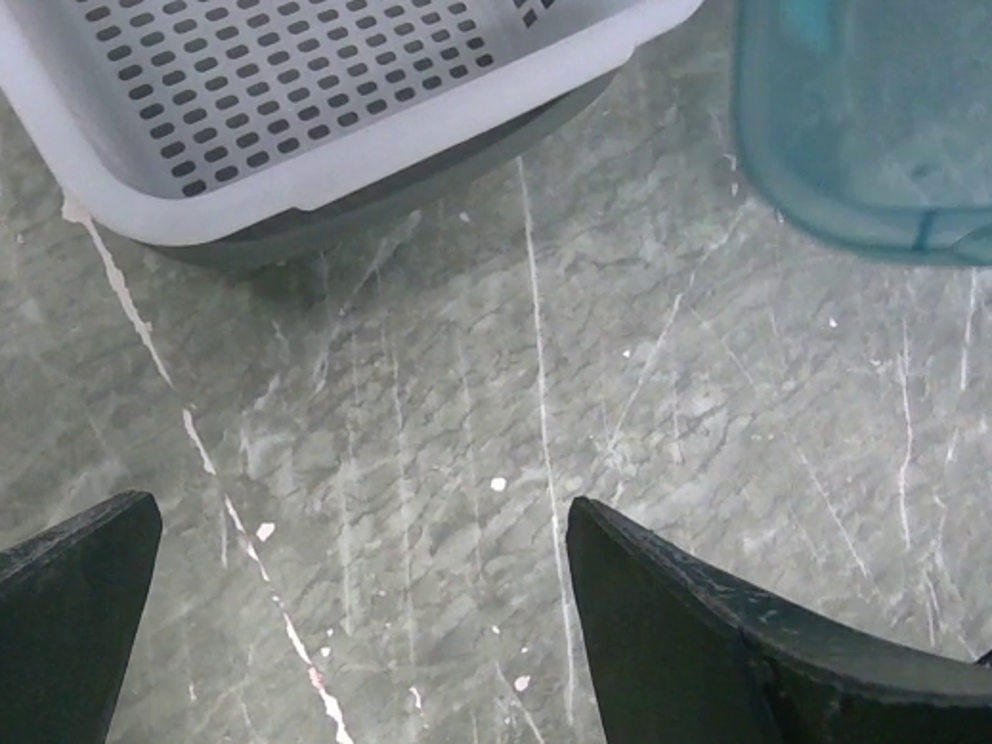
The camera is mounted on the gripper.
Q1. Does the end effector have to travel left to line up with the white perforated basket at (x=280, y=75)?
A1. Yes.

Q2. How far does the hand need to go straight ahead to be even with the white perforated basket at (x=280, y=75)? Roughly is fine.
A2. That'd be 26 cm.

